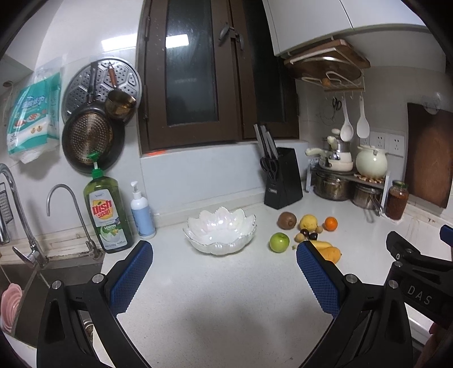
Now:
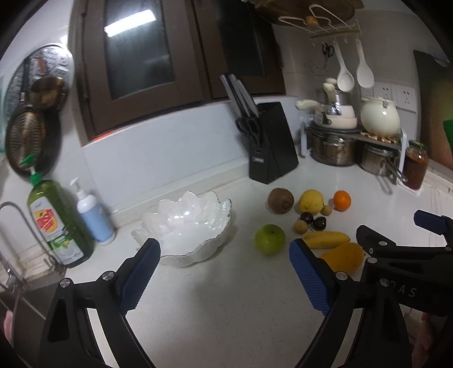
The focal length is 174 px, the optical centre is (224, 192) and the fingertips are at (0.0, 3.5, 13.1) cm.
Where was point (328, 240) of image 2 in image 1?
[319, 246]
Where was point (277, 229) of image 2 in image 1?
[285, 236]
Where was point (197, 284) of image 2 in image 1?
[229, 267]
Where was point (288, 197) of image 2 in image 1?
[293, 218]
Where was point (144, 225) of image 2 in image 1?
[189, 226]
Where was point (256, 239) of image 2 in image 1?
[270, 241]
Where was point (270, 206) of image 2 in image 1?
[280, 223]
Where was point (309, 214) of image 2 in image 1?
[306, 230]
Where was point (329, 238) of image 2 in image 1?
[319, 245]
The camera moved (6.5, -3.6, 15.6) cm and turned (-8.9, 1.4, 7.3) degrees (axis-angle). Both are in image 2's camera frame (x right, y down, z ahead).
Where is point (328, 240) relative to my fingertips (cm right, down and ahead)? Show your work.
Match in image 1: (319, 246)
Lens distortion: large, but it mostly cancels out here
With the camera's turn undone = (319, 246) rotated by (8.9, -1.4, -7.3) degrees = (315, 206)
Shift in y = 206 - 240 = -34 px
Pixels from centre = 206 - 192 = 14 px
Depth = (focal length * move down - pixels from centre * move ahead) / shift = (174 * (-3.6) - 14 * 15.6) / (-34) = (-626.4 - 218.4) / (-34) = -844.8 / (-34) = 24.8 cm
Right of the camera ≈ 17.7 cm
Down from the camera ≈ 8.1 cm
From the fingertips = (right, down, depth) - fingertips = (17.7, 8.1, 24.8) - (0.0, 3.5, 13.1) = (17.7, 4.6, 11.7) cm
Would the fingertips close on that exact spot? no
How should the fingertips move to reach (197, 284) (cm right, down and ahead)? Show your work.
Match in image 1: (229, 267)
Lens distortion: too large to triangulate
Depth ≈ 25.0 cm
Right of the camera ≈ -4.3 cm
Down from the camera ≈ 14.8 cm
From the fingertips = (right, down, depth) - fingertips = (-4.3, 14.8, 25.0) - (0.0, 3.5, 13.1) = (-4.3, 11.3, 11.9) cm
Would the fingertips close on that exact spot? no
